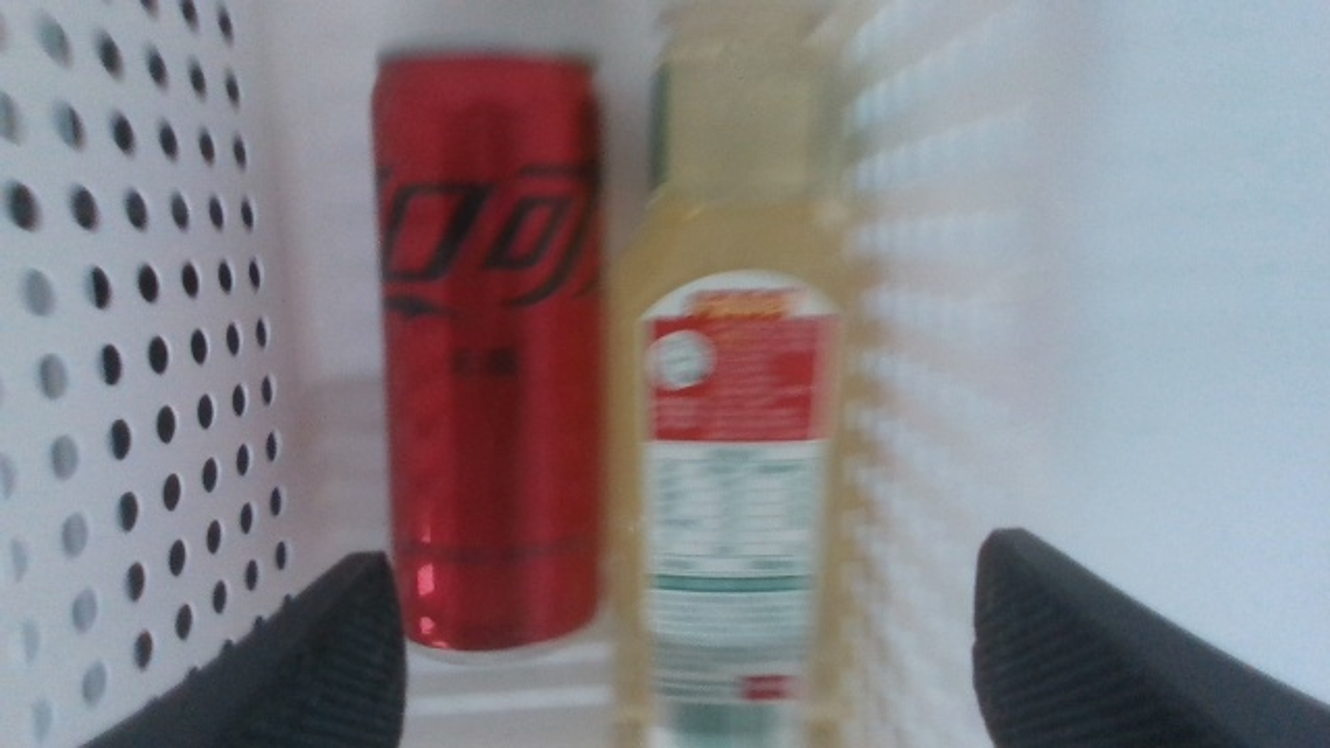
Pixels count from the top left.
Edge to edge, the slim red can spans 4.8 centimetres.
Looking through the camera, the bottle @ (x=728, y=279) is about 20.2 centimetres away.
The longest side of the slim red can is approximately 13.3 centimetres.
The slim red can has a depth from the camera of 20.4 centimetres.
